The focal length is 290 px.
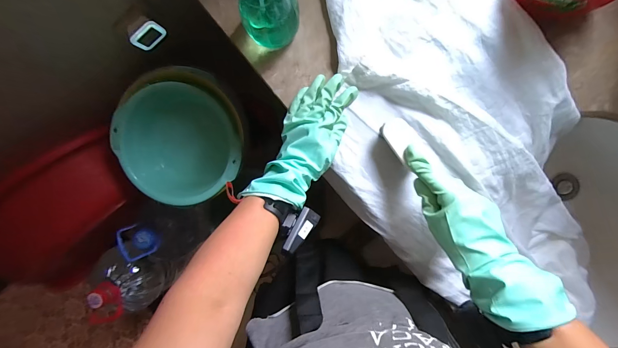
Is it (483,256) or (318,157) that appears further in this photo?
(318,157)

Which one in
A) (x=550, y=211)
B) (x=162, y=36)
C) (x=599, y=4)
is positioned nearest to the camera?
(x=599, y=4)

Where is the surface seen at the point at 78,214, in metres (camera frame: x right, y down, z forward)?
(-1.018, 0.178, 1.266)

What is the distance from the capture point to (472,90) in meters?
0.448

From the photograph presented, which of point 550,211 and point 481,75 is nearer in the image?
point 481,75

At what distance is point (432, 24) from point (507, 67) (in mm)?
137

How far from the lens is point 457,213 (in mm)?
351

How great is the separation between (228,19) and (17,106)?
0.904 metres

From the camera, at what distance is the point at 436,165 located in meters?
0.467

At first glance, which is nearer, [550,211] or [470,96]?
[470,96]

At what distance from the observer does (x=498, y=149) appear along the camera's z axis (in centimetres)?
44.6

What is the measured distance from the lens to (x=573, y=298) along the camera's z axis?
485 millimetres

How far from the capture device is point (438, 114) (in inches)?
17.67

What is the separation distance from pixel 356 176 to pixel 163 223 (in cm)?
82.8

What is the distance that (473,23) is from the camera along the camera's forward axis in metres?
0.421

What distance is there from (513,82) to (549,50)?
0.057m

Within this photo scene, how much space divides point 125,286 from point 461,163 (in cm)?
112.0

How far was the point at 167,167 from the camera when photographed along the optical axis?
0.782 m

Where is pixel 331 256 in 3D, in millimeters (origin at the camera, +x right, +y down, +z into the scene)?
(44, 163, 565)

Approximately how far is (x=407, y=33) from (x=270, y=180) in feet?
1.009

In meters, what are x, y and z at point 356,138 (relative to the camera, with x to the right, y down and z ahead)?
(0.077, -0.058, 0.471)

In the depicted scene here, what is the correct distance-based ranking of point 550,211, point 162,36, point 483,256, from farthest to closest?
1. point 162,36
2. point 550,211
3. point 483,256

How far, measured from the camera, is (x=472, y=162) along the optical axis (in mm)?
455
